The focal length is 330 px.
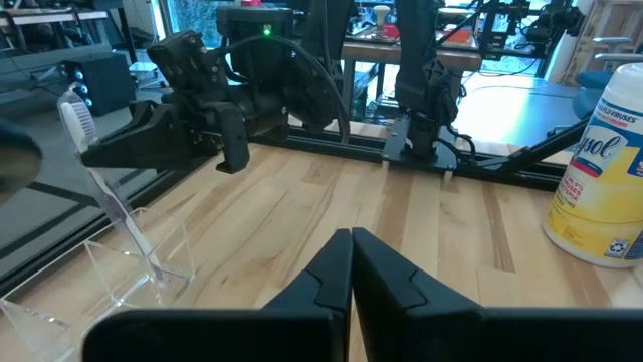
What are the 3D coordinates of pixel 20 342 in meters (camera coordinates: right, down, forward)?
(-0.265, 0.138, 0.283)

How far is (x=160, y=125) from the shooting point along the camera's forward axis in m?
0.267

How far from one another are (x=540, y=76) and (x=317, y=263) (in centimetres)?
459.3

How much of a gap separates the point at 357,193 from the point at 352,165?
90 millimetres

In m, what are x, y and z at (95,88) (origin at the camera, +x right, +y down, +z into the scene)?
(-2.063, -0.866, 2.904)

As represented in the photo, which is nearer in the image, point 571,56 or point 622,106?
point 622,106

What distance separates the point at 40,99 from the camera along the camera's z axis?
125.88 inches

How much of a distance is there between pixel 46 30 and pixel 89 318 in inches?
157.79

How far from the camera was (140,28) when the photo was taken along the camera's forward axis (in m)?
4.009

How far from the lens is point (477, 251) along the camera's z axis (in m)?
0.394

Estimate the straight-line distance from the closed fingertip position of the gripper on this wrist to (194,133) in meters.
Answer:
0.219

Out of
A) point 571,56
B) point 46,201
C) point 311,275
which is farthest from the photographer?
point 571,56

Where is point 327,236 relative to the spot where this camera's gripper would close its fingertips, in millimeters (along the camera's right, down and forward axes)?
(-5, 47, 302)

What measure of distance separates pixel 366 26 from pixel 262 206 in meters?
1.971

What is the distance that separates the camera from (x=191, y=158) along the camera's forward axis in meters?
0.287

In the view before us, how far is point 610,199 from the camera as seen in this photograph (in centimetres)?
33.9

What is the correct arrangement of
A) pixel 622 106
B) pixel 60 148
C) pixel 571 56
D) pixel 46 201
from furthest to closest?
pixel 571 56 > pixel 60 148 > pixel 46 201 > pixel 622 106

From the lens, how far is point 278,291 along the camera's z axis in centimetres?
33.8

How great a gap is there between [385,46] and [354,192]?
1417 millimetres

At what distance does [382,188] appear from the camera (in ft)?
1.684

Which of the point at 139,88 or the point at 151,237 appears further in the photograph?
the point at 139,88

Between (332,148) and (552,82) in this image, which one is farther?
(552,82)

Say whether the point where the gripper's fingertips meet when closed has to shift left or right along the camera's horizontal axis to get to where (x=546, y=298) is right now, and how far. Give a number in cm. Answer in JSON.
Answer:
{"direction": "right", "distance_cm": 22.3}

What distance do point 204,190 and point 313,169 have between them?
0.181 metres

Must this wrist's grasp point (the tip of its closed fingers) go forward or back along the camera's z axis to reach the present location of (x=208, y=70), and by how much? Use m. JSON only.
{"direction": "forward", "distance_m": 0.167}

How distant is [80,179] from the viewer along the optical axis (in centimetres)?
207.2

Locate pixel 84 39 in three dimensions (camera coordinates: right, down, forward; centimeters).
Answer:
(-240.2, -145.2, 323.6)
